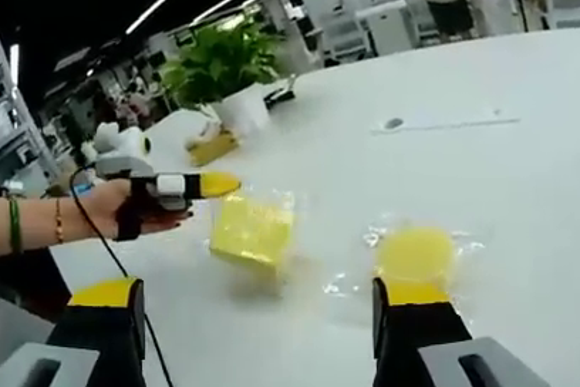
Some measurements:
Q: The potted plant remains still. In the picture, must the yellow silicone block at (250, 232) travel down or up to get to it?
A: up
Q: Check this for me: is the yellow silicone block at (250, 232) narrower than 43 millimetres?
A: nope
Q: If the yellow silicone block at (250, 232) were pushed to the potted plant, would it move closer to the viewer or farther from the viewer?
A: farther
